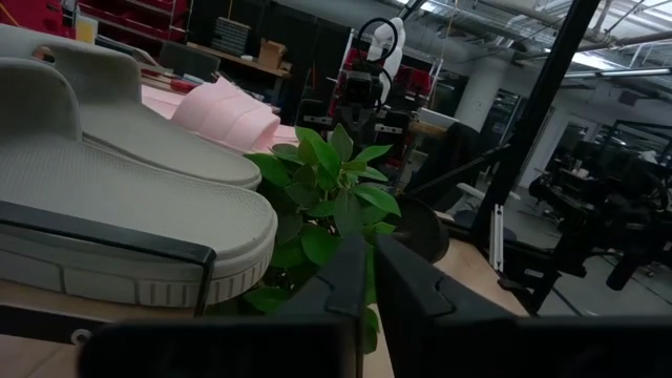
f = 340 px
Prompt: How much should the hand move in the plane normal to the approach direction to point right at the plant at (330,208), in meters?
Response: Go 0.017 m left and 0.049 m down.

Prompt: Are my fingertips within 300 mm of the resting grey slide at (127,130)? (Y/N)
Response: Y.

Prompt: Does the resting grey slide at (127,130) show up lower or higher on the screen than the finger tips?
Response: In the image, the resting grey slide at (127,130) appears higher than the finger tips.

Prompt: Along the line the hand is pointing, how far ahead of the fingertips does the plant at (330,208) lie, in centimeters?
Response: 15.2 cm forward.

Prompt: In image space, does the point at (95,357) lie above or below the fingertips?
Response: The point at (95,357) appears below the fingertips in the image.

